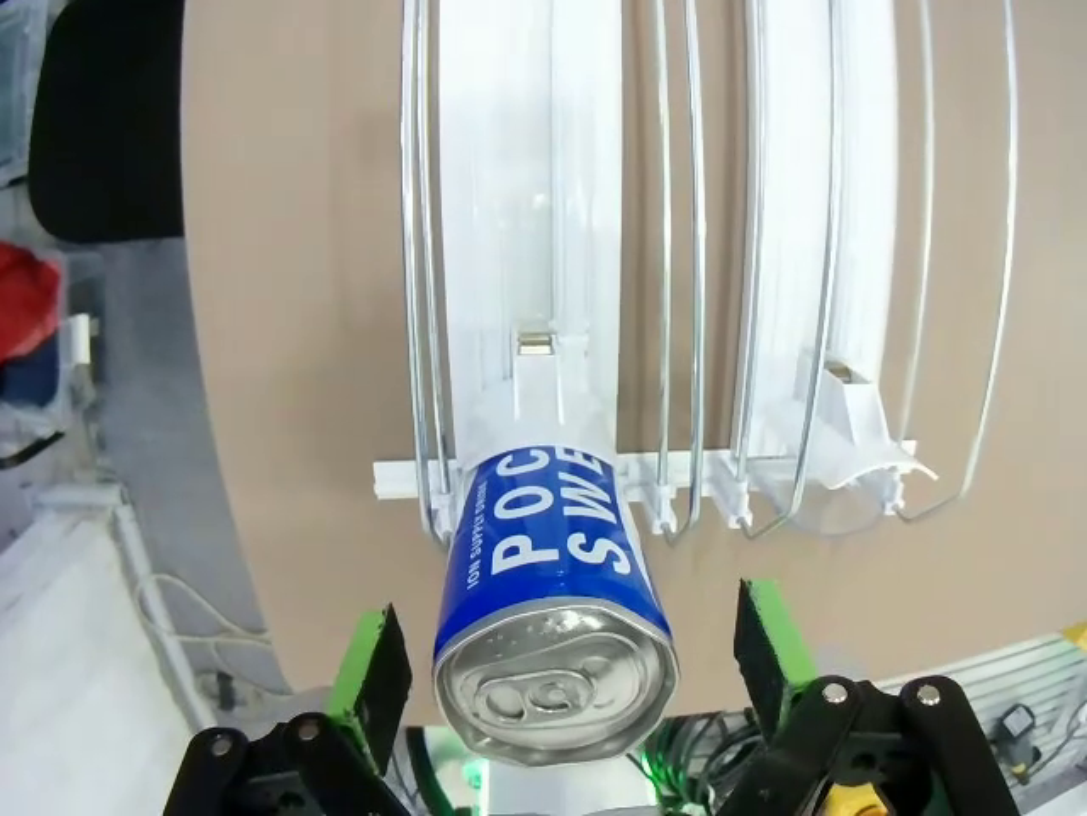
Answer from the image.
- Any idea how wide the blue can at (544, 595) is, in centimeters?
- Roughly 4.5 centimeters
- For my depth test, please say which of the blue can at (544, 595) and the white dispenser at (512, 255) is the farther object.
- The white dispenser
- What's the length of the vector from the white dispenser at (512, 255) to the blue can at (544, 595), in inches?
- Roughly 5.4 inches
